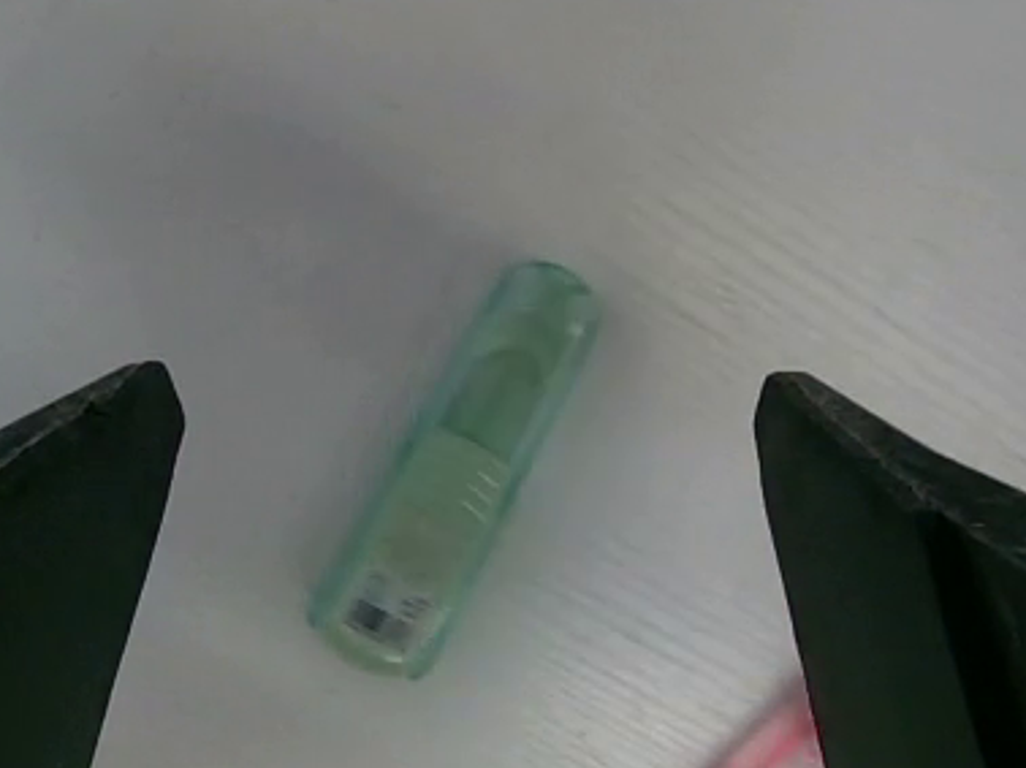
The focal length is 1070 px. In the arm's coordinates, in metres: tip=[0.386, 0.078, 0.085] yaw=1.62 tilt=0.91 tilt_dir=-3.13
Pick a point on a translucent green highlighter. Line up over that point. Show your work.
Translucent green highlighter: at (386, 603)
Where the gripper would land: (461, 366)
Error right in the picture ≈ -0.014 m
Error up in the picture ≈ -0.046 m
Picture right, in the arm's axes = (cos(yaw), sin(yaw)) = (cos(1.62), sin(1.62)) = (-0.049, 0.999)
Picture up, in the arm's axes = (-sin(yaw), cos(yaw)) = (-0.999, -0.049)
Move = error right × picture right + error up × picture up = -0.014 × (-0.049, 0.999) + (-0.046) × (-0.999, -0.049) = (0.047, -0.012) m
Goal = tip + move = (0.386, 0.078) + (0.047, -0.012) = (0.433, 0.066) m
Distance to move = √(0.047² + (-0.012)²) = 0.049 m
Lined up before the move (within 0.02 m)? 0.049 ≥ 0.02, so no
